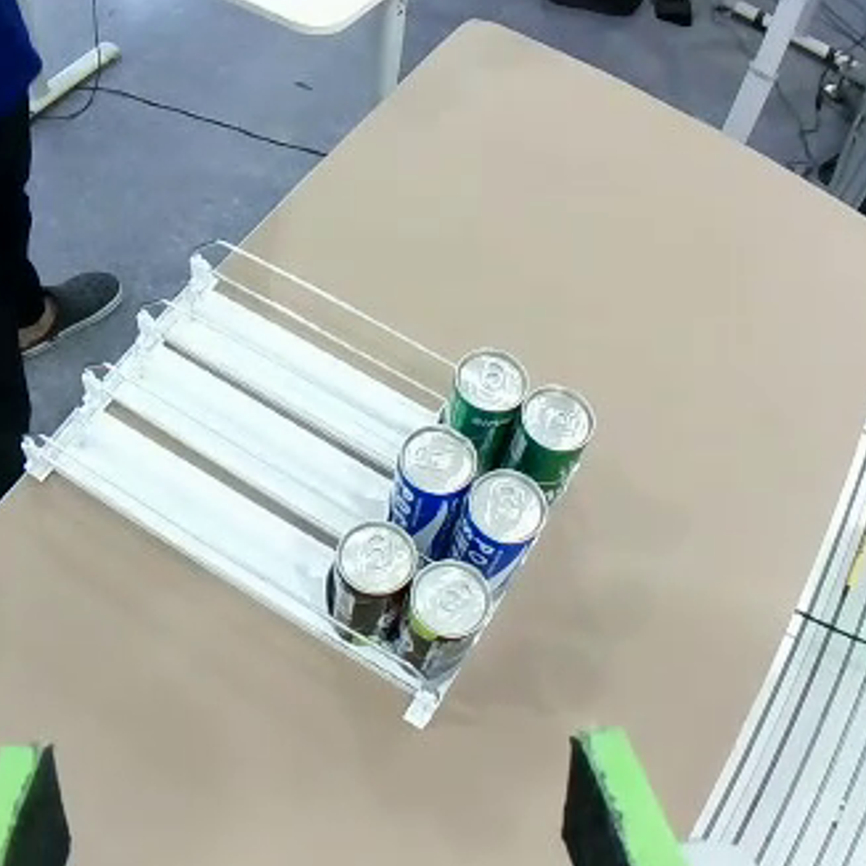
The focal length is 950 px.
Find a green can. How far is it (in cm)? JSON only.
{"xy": [491, 385], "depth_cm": 64.7}
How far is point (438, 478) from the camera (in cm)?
61.2
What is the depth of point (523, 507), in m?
0.605
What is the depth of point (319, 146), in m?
2.200
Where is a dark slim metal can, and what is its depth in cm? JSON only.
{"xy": [374, 568], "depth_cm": 60.3}
